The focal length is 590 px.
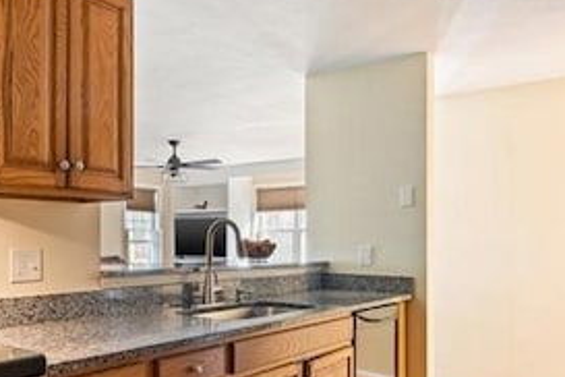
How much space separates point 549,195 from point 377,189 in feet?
4.25

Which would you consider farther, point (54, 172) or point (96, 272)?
point (96, 272)

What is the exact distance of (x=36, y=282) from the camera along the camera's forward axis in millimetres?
1993

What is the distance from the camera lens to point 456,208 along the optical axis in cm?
451

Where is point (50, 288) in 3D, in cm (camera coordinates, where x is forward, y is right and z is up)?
(204, -85, -37)

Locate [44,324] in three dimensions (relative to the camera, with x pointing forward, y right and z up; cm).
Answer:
(195, -84, -48)

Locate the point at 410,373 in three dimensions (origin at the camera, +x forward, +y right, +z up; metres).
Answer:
(3.44, 0.73, -1.09)

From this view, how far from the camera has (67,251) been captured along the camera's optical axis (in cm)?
212

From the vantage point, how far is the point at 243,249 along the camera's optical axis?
3.70 meters

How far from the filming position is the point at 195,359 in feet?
5.88

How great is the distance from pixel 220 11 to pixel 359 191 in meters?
1.42

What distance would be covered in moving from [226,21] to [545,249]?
8.62ft

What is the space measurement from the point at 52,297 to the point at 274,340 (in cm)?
83

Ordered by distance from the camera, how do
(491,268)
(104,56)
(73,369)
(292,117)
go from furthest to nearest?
1. (292,117)
2. (491,268)
3. (104,56)
4. (73,369)

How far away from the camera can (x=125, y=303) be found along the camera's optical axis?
7.59 feet

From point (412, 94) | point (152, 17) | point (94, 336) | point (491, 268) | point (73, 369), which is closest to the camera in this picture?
point (73, 369)

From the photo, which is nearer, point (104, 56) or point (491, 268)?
point (104, 56)

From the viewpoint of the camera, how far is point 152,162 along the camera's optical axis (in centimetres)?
778

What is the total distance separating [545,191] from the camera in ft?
13.7

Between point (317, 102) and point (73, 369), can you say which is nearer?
point (73, 369)

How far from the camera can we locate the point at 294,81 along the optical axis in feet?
13.7

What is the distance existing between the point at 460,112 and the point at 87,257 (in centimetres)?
320

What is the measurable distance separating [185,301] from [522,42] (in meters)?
2.33
